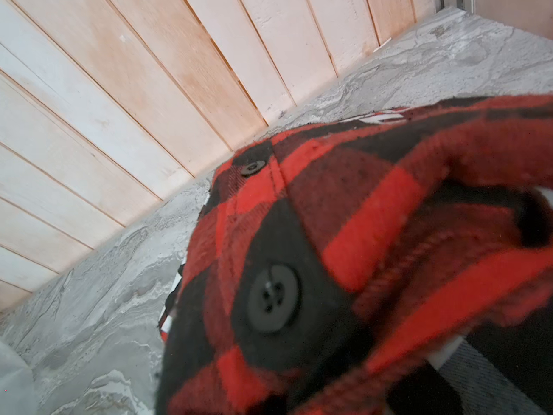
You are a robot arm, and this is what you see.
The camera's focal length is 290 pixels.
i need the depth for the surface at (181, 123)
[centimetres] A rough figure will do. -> Roughly 39 cm from the viewpoint.
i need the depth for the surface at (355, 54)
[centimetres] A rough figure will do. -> Roughly 36 cm from the viewpoint.
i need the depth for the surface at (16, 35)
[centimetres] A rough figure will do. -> Roughly 31 cm from the viewpoint.
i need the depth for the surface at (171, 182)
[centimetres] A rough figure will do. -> Roughly 45 cm from the viewpoint.
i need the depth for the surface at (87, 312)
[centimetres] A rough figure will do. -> Roughly 40 cm from the viewpoint.
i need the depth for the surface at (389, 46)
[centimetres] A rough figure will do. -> Roughly 36 cm from the viewpoint.
